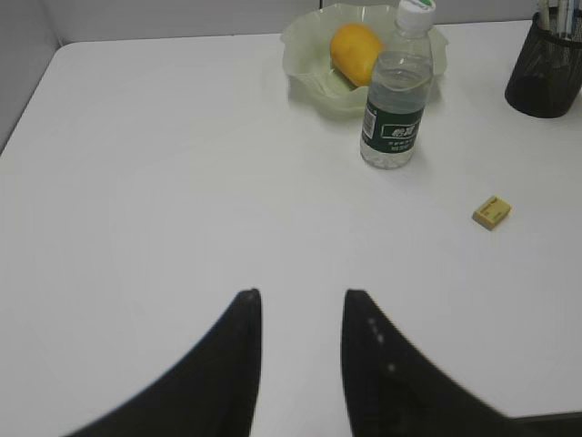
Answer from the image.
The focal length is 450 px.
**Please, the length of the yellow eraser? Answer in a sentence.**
It's about 3.3 cm long.

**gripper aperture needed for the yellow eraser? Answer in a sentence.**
That'd be about 2.2 cm.

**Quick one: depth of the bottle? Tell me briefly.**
41.5 cm from the camera.

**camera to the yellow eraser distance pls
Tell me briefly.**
Roughly 43.7 cm from the viewpoint.

